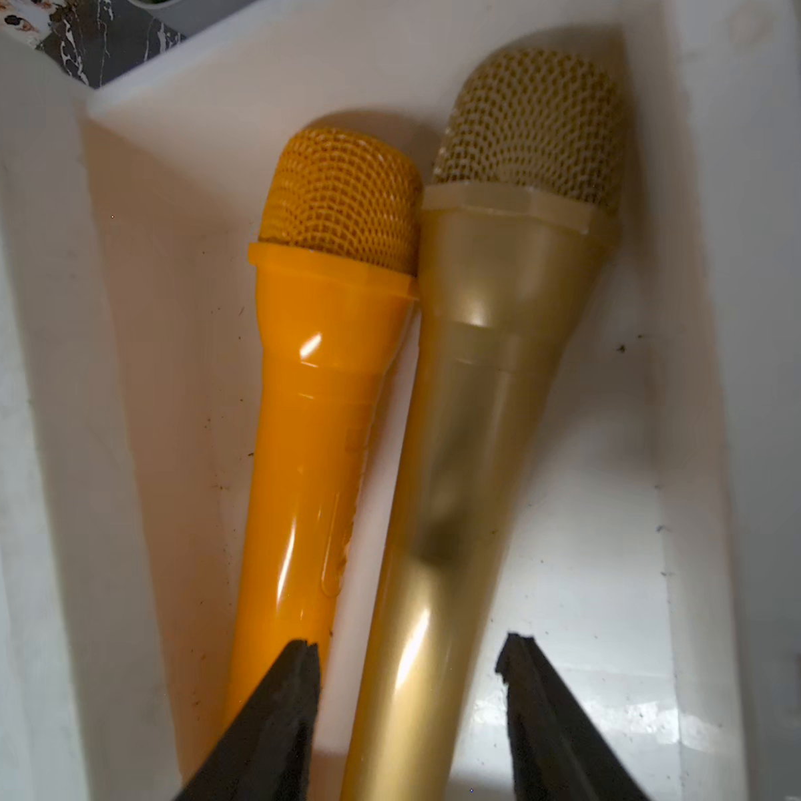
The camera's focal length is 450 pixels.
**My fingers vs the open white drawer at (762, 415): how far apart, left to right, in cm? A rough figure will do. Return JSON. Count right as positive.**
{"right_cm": 5}

